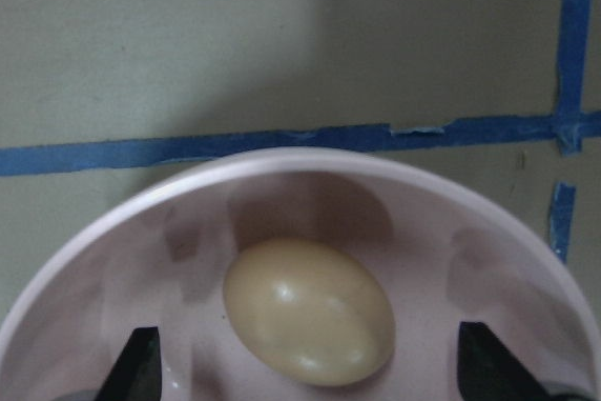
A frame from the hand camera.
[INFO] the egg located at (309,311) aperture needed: 0.057 meters
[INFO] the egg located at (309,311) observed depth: 0.146 meters
